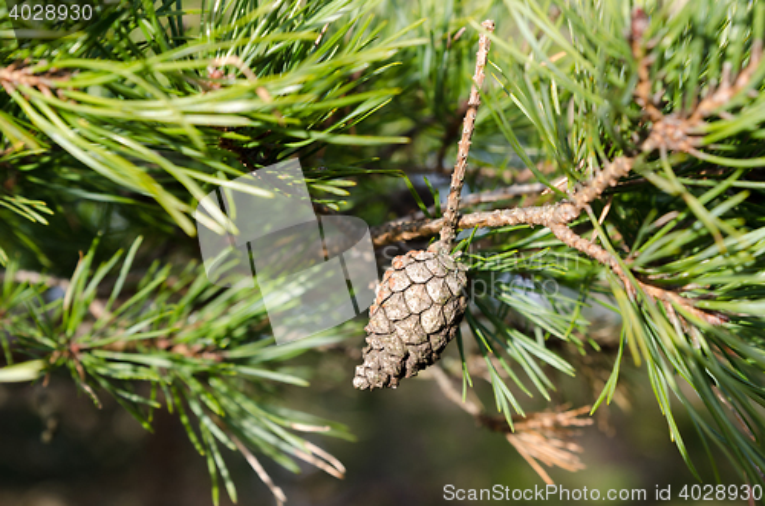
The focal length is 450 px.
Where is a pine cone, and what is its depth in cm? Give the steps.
Pixel: (412, 317)
Endpoints: (371, 389), (447, 253)
Apparent span = sqrt((447 - 371)^2 + (389 - 253)^2) = 156 px
Actual span: about 4.3 cm
Distance = focal length * actual span / apparent span = 450 * 4.3 / 156 = 12.4 cm
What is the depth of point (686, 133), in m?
0.092
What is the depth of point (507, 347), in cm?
15.8
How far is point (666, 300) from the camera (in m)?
0.117
